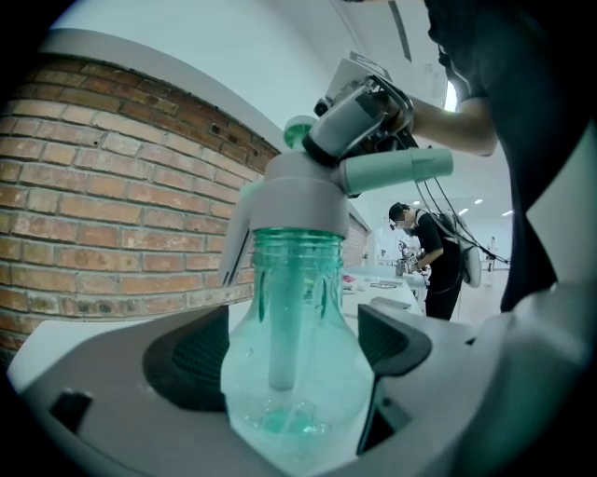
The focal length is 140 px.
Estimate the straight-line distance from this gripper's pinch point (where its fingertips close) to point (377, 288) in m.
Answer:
0.777

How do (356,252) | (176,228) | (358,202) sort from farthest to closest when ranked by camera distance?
(356,252)
(358,202)
(176,228)

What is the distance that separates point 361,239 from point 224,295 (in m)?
2.394

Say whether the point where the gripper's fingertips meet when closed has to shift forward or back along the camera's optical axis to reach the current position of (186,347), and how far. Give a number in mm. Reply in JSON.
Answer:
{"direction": "back", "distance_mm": 53}

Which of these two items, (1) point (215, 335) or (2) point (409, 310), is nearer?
(1) point (215, 335)

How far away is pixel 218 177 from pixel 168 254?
29.0 cm

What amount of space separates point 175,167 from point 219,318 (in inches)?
17.56

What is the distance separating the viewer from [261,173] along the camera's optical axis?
22.56 inches

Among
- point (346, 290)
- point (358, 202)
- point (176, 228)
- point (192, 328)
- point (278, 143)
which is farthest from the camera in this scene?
point (358, 202)

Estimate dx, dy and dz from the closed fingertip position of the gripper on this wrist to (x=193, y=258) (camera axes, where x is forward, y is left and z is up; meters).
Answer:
(0.246, 0.315, -0.002)

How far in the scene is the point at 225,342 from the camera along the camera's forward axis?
0.097 metres

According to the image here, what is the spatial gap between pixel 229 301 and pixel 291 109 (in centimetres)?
85.2

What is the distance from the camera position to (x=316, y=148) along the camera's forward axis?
72 mm

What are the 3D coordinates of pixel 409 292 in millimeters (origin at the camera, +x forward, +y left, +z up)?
(602, -585, -277)

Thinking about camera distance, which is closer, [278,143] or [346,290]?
[278,143]

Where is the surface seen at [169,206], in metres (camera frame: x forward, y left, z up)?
(0.298, 0.350, 0.091)

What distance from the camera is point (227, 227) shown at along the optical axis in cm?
45.0

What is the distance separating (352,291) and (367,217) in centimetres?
164.4

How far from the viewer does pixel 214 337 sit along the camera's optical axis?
84 millimetres

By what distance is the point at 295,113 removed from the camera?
53.4 centimetres

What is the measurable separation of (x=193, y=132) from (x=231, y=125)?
0.168 m

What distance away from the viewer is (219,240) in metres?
0.428

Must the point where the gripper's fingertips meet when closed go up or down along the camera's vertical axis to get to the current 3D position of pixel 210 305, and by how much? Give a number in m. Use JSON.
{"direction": "down", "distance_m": 0.159}

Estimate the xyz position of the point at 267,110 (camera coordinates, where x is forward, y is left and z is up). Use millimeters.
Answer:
(396, 111, 471)

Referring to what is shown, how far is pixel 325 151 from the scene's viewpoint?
0.072 m

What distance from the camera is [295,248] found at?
0.081 m

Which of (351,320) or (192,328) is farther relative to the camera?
(351,320)
